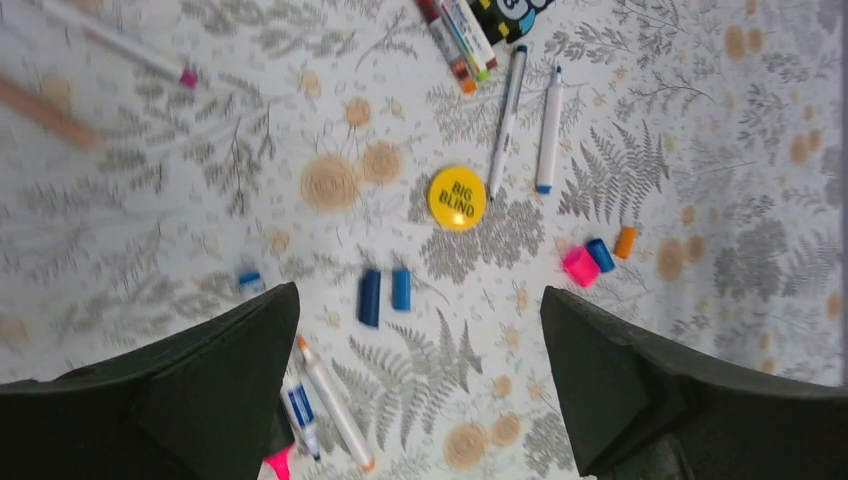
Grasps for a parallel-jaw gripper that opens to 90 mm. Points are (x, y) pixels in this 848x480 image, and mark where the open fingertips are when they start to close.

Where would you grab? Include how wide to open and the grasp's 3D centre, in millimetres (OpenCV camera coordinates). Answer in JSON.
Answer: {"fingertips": [[489, 117], [518, 129]], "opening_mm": 30, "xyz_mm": [64, -100, 354]}

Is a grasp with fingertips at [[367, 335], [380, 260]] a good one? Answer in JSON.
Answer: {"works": true}

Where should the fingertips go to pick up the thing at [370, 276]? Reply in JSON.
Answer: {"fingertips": [[364, 339], [370, 255]]}

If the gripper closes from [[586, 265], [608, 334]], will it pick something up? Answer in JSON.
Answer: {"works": false, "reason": "finger_hits_object"}

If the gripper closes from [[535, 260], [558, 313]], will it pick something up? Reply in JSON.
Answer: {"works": false, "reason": "misses"}

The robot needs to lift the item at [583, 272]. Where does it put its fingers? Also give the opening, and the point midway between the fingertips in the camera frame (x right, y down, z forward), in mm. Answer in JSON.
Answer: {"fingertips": [[574, 235], [592, 289]], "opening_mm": 56, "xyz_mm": [146, 17, 397]}

